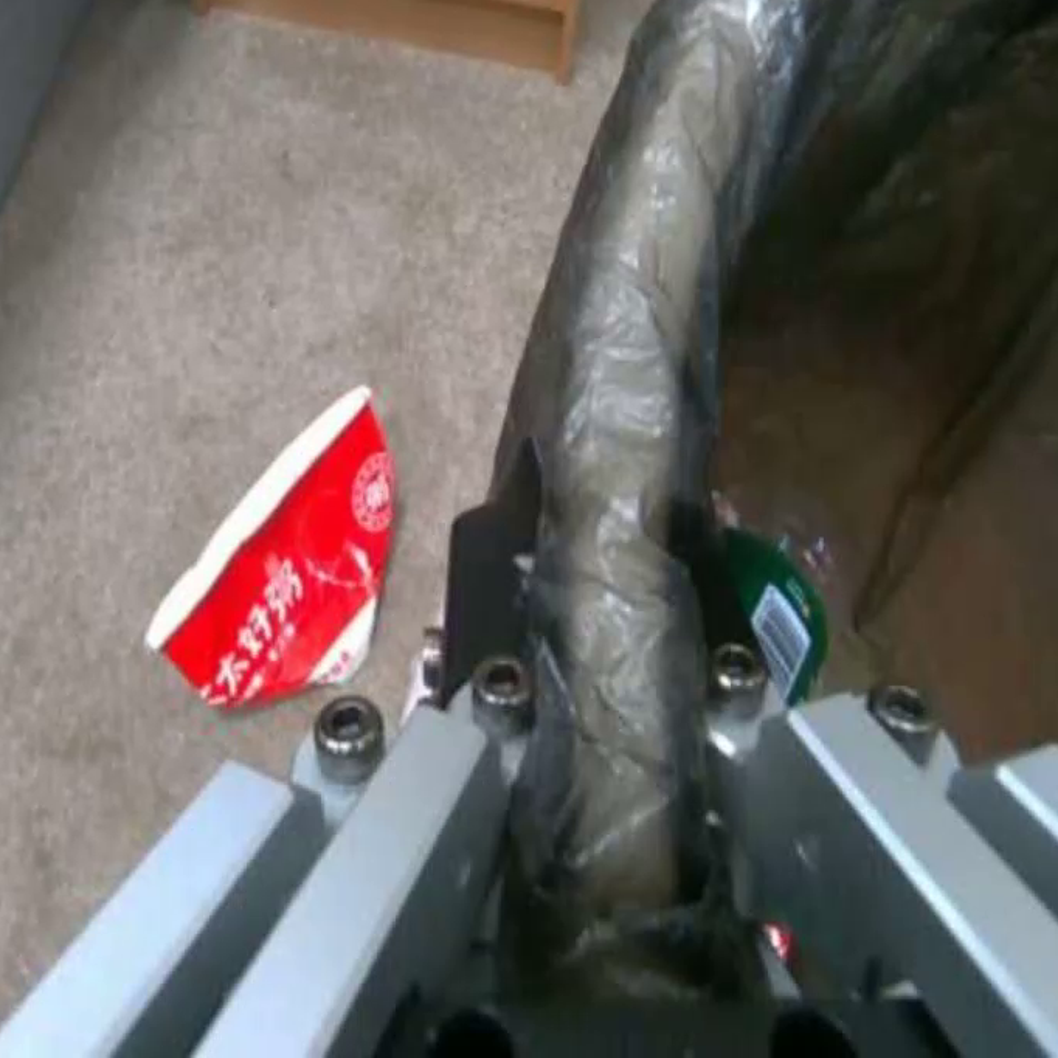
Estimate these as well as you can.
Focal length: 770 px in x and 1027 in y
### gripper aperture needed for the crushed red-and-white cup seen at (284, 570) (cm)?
10.0 centimeters

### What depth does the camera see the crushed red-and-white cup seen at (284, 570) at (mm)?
446 millimeters

